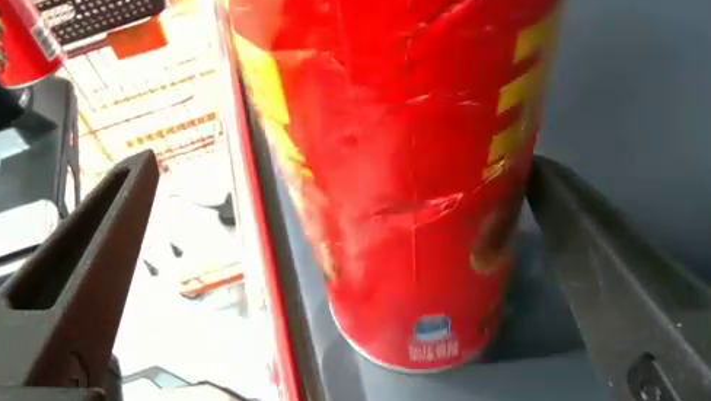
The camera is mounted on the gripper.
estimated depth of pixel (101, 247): 3.4 in
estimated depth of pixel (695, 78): 10.0 in
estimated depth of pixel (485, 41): 3.2 in
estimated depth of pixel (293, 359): 7.6 in
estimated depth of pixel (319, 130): 3.8 in
